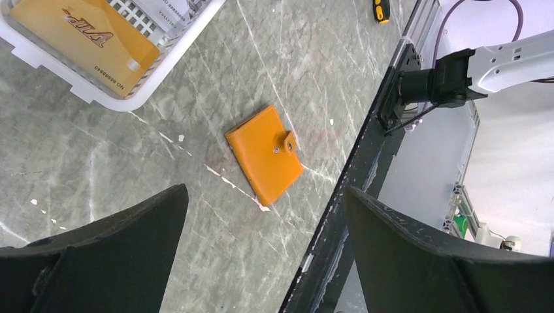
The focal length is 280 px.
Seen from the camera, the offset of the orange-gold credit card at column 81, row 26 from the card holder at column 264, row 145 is 135 millimetres to the left, 85 millimetres up and 126 millimetres back.
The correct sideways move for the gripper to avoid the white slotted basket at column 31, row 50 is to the right.
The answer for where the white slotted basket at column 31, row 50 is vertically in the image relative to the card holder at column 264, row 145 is up.
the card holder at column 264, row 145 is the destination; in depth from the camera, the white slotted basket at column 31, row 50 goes farther
